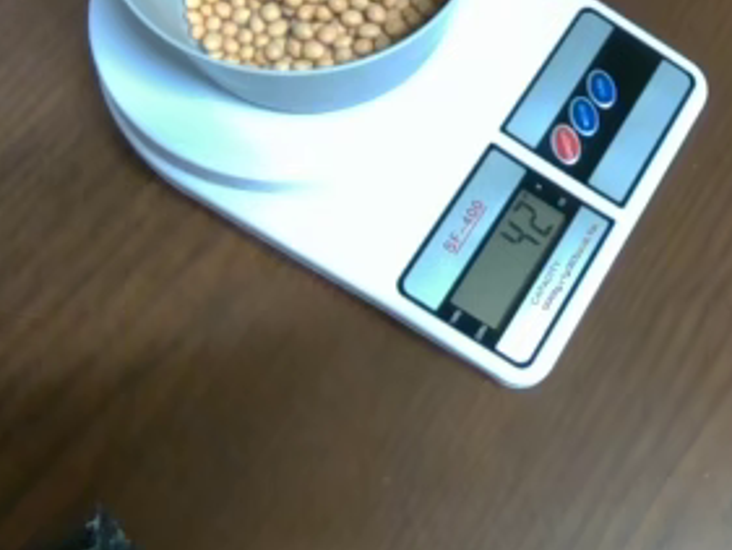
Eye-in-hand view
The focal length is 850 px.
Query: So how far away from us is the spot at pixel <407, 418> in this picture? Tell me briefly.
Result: Seen from the camera, the spot at pixel <407, 418> lies at a depth of 0.309 metres.
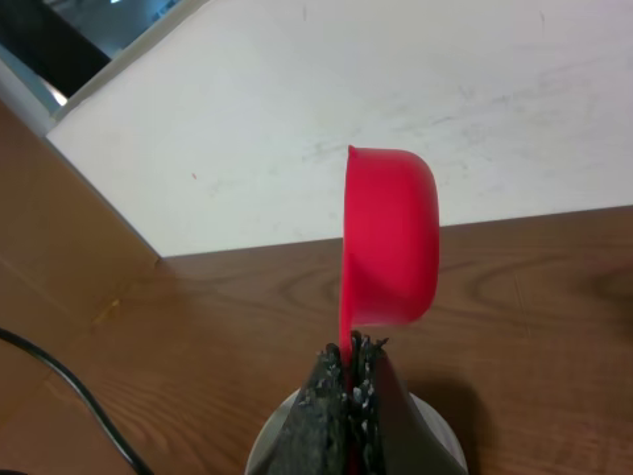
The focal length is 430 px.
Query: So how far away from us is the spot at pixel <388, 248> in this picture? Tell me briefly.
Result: Seen from the camera, the spot at pixel <388, 248> lies at a depth of 0.095 metres.
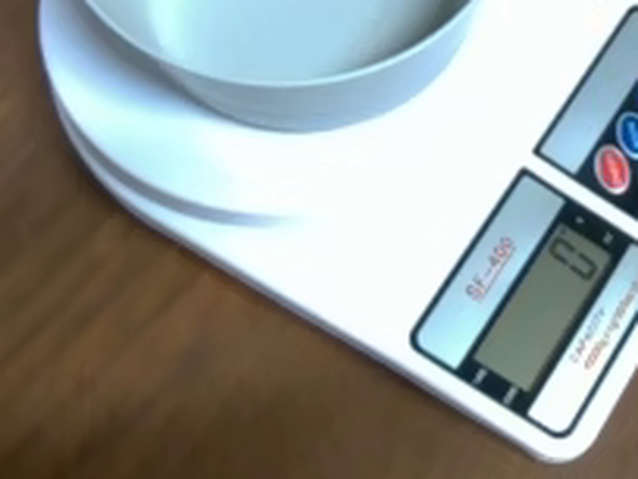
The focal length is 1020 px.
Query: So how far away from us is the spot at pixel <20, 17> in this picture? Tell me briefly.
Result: Seen from the camera, the spot at pixel <20, 17> lies at a depth of 0.388 metres.
